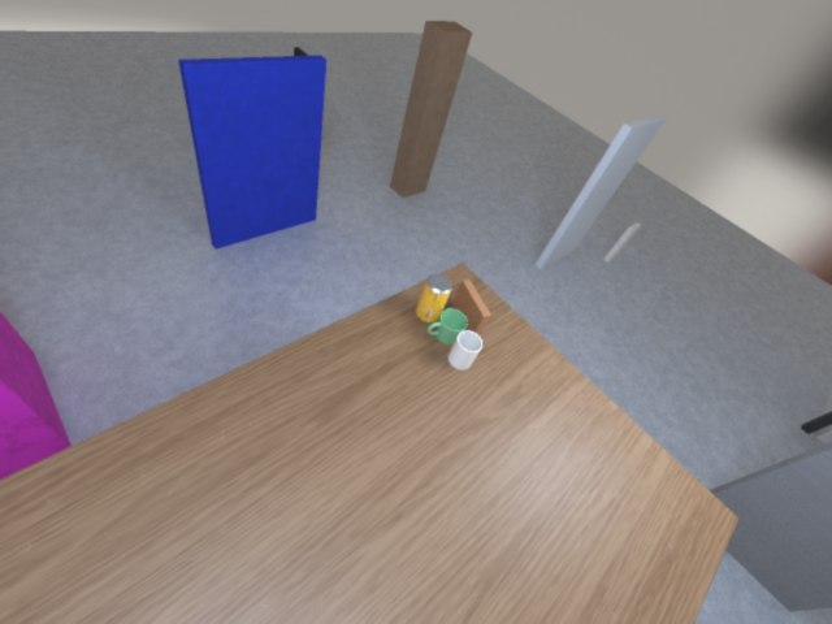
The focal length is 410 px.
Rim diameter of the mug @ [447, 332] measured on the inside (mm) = 68mm
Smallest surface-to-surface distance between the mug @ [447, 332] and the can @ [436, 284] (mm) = 12mm
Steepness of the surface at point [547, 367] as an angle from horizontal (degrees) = 0 degrees
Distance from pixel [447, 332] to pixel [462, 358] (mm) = 76mm
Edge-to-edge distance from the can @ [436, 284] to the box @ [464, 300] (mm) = 53mm
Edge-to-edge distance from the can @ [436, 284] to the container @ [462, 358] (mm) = 92mm
